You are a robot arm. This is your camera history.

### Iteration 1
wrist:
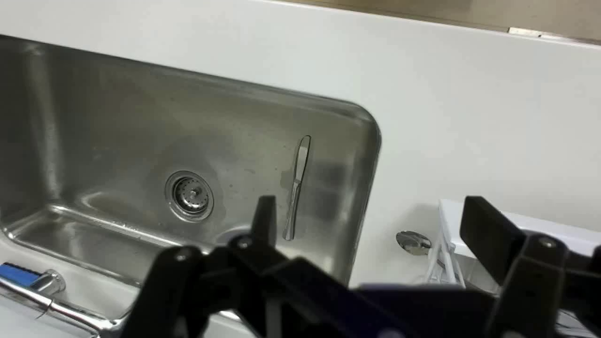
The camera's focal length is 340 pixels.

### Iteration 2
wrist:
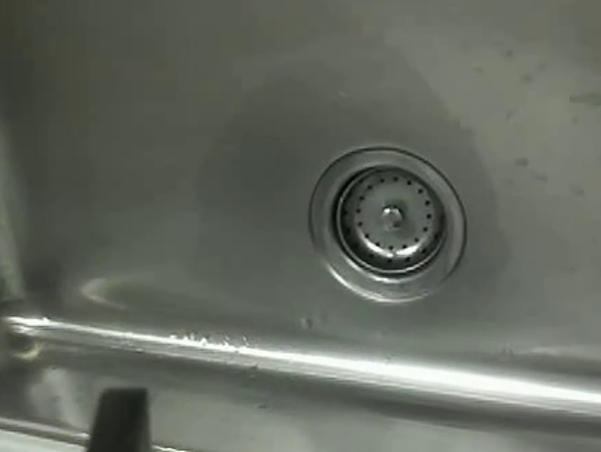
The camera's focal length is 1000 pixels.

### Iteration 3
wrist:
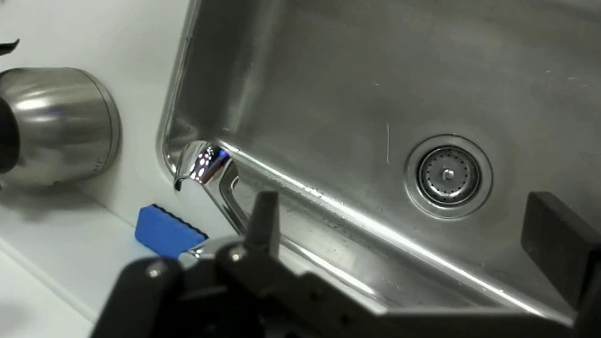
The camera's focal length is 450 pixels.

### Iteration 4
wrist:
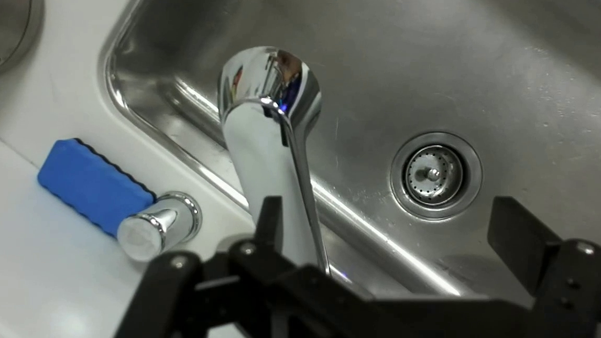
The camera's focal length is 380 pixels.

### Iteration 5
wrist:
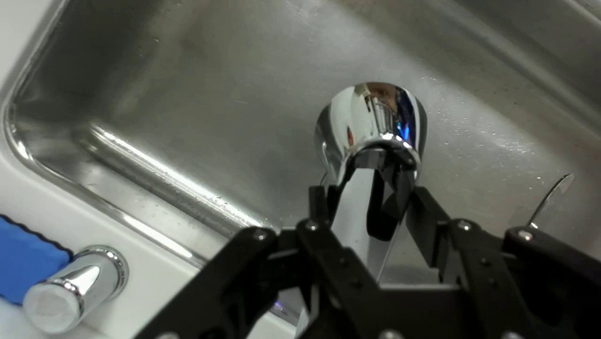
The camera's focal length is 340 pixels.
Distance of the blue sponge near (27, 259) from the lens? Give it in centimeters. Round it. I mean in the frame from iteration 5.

Seen from the camera, the blue sponge near (27, 259) lies at a depth of 30 cm.

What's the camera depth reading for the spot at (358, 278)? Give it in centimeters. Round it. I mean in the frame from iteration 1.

From where the picture was taken, the spot at (358, 278) is about 52 cm away.

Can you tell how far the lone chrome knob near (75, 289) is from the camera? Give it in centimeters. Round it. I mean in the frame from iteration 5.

Along the camera's viewing axis, the lone chrome knob near (75, 289) is 27 cm out.

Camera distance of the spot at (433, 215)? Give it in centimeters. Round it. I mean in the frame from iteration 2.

The spot at (433, 215) lies at roughly 72 cm from the camera.

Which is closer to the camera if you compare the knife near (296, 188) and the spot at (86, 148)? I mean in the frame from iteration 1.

From the camera's viewpoint, the closer of the knife near (296, 188) and the spot at (86, 148) is the knife near (296, 188).

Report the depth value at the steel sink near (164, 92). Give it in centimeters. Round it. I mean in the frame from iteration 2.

Seen from the camera, the steel sink near (164, 92) lies at a depth of 75 cm.

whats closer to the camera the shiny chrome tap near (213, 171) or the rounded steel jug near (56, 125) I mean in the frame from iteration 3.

Of the shiny chrome tap near (213, 171) and the rounded steel jug near (56, 125), the shallower in depth is the shiny chrome tap.

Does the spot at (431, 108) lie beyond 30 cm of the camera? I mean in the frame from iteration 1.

yes

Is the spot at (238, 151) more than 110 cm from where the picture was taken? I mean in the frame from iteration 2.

no

